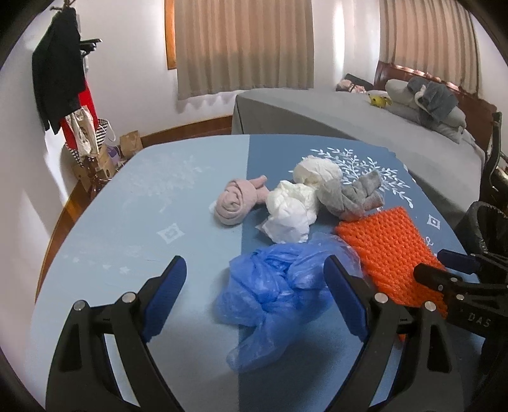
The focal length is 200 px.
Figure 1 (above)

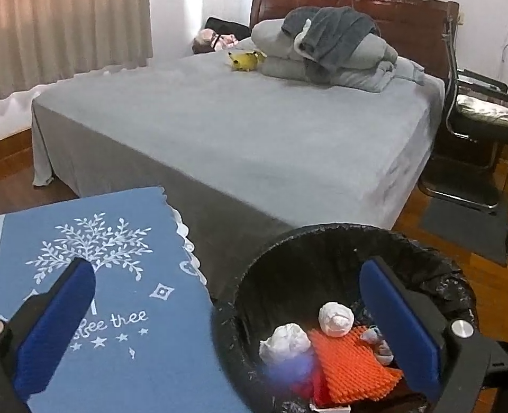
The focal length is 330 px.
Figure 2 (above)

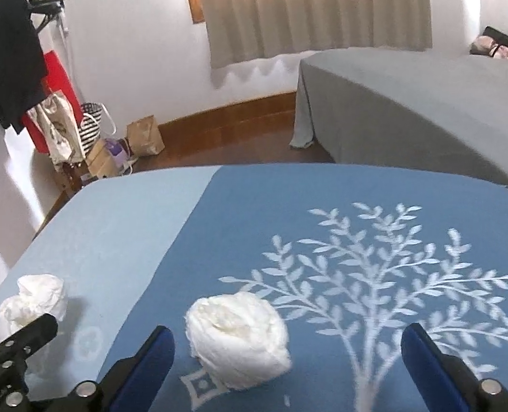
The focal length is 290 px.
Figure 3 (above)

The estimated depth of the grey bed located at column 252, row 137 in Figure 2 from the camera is 94.5 cm.
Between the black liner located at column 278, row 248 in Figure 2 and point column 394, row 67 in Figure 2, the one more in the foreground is the black liner located at column 278, row 248 in Figure 2.
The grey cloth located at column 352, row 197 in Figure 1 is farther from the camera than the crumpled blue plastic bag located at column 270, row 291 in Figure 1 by 6.5 cm.
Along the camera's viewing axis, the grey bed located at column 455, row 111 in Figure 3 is 53.6 cm out.
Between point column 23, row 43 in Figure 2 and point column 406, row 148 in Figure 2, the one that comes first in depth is point column 406, row 148 in Figure 2.
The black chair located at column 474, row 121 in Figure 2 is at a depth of 130.6 cm.
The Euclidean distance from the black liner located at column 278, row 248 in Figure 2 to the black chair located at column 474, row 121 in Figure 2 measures 143.3 cm.
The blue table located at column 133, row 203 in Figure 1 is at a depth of 24.3 cm.
